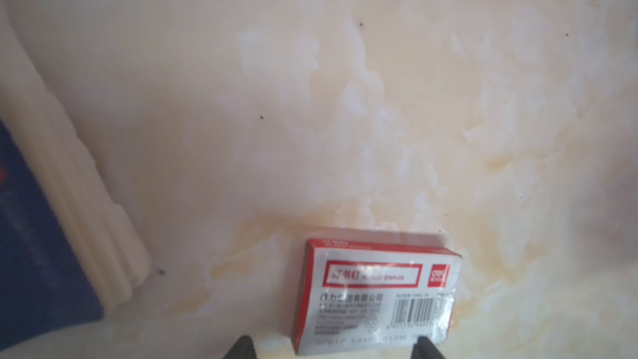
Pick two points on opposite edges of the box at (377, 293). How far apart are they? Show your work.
Real span ~ 4.0 cm
Opposite edges: (373, 348), (381, 243)
Apparent span = sqrt((381 - 373)**2 + (348 - 243)**2) = 105 px
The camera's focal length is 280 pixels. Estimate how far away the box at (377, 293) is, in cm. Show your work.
Depth = focal length * real span / apparent span = 280 * 4.0 / 105 = 10.7 cm
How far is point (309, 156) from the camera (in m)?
0.100
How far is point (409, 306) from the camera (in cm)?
11.6
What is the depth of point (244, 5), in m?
0.085
